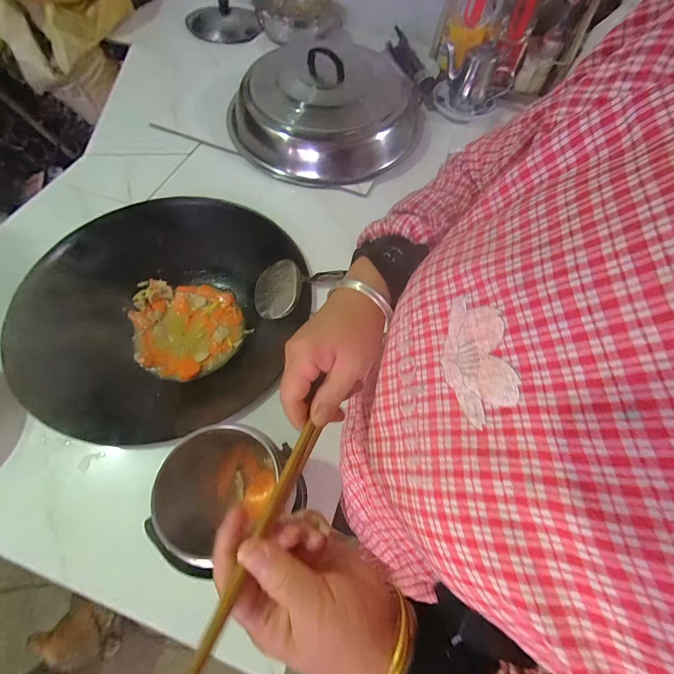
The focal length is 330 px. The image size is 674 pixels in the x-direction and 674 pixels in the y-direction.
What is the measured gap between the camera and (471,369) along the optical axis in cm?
19.8

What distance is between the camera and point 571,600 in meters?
0.141

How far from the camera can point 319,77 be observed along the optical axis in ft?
2.669

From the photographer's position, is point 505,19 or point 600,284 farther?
point 505,19

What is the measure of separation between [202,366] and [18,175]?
5.379 feet

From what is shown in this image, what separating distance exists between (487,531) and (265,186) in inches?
31.69

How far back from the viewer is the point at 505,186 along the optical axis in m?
0.220

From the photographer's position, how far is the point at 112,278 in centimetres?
69.5

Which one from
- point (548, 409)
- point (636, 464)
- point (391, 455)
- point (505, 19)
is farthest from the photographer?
point (505, 19)

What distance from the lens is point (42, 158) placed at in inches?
61.89

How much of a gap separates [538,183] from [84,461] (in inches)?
25.30

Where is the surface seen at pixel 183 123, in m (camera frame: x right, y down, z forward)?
(-0.544, -0.756, 1.162)

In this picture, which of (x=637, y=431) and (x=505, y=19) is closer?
(x=637, y=431)

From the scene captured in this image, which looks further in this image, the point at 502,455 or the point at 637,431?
the point at 502,455

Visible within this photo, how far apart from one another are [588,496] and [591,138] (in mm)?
185

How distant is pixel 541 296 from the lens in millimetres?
168

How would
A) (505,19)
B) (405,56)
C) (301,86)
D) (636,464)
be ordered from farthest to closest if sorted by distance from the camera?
(405,56)
(505,19)
(301,86)
(636,464)

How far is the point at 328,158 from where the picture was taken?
0.764m

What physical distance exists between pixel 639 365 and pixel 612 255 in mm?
50

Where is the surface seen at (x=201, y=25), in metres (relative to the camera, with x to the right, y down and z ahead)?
(-0.476, -1.096, 1.150)

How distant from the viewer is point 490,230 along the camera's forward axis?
21.5cm

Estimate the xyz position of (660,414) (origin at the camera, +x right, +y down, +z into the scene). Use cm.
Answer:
(12.5, 3.0, 12.6)

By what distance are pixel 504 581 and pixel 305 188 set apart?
2.589 ft
